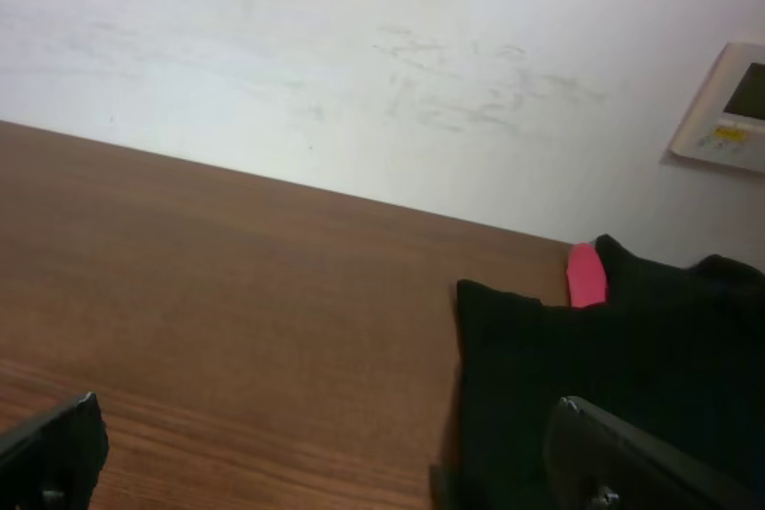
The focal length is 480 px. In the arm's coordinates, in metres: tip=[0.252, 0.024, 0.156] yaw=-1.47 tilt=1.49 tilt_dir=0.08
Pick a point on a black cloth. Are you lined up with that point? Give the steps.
Black cloth: at (675, 355)
Going straight down, the gripper lands: below the image
Error right in the image: about 0.330 m
Error up in the image: about 0.242 m
Image right, in the arm's axes = (cos(yaw), sin(yaw)) = (cos(-1.47), sin(-1.47)) = (0.101, -0.995)
Image up, in the arm's axes = (-sin(yaw), cos(yaw)) = (0.995, 0.101)
Move = error right * image right + error up * image up = 0.330 * (0.101, -0.995) + 0.242 * (0.995, 0.101) = (0.274, -0.304) m
Target = tip + move = (0.252, 0.024) + (0.274, -0.304) = (0.526, -0.280) m
Distance to move = sqrt(0.274^2 + (-0.304)^2) = 0.409 m
Lined up (within 0.02 m)? 0.409 >= 0.02, so no
